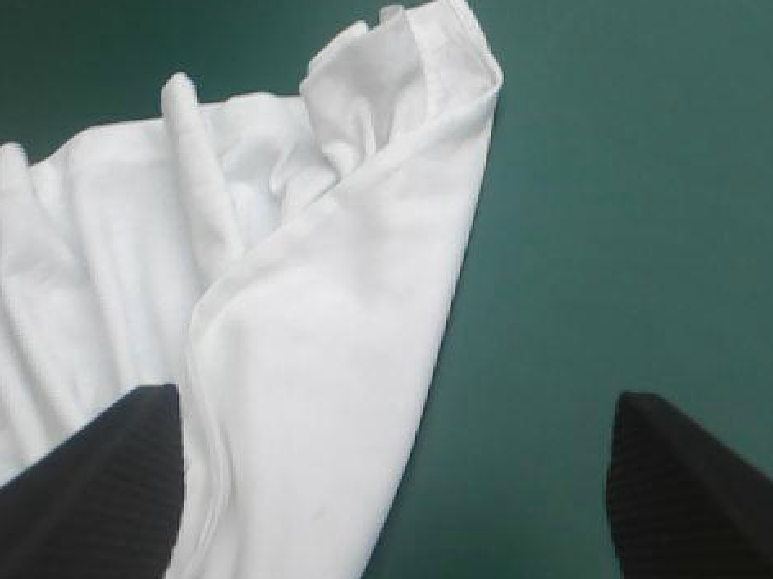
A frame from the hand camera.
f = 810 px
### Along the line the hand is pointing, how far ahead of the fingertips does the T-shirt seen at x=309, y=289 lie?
17.3 cm

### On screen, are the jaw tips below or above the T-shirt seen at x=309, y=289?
below

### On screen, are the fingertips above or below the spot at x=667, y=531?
above

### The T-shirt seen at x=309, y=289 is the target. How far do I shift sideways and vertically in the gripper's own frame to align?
left by 3.1 cm; down by 5.4 cm

